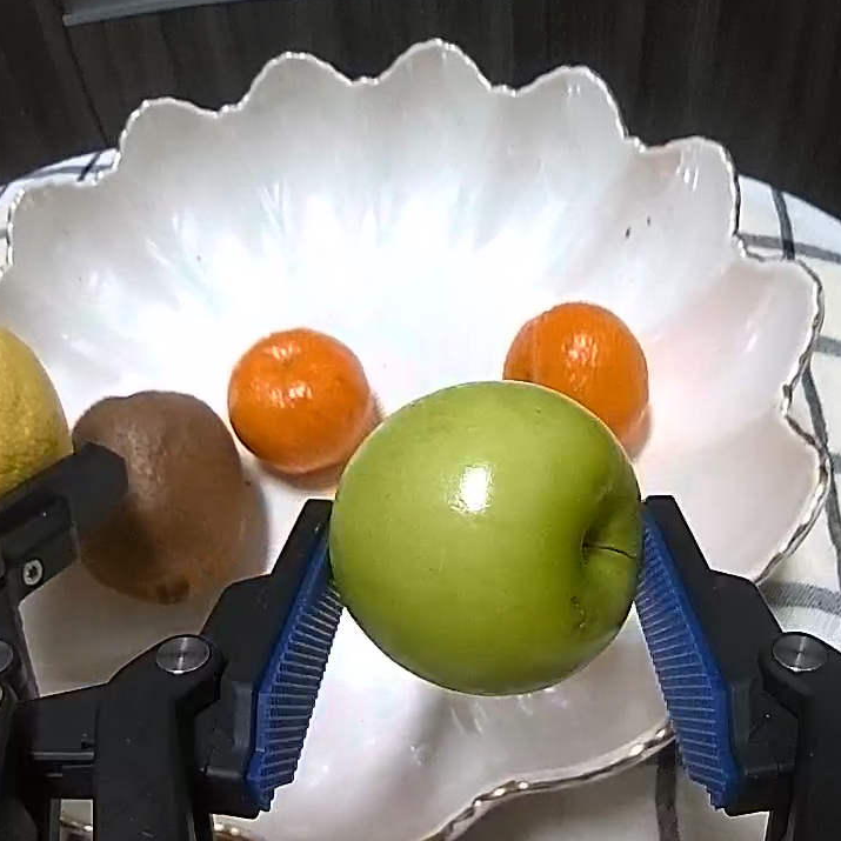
Query: If the green apple tows the brown kiwi behind it, which way is the pair heading in the image, left or right?
(1) left
(2) right
Result: 2
Query: Would a gripper starting at the right edge of the image have more or less risk of hitting the brown kiwi than one at the left edge?
(1) less
(2) more
Result: 1
Query: Is it false that the green apple is closer to the camera than the brown kiwi?
(1) yes
(2) no
Result: 2
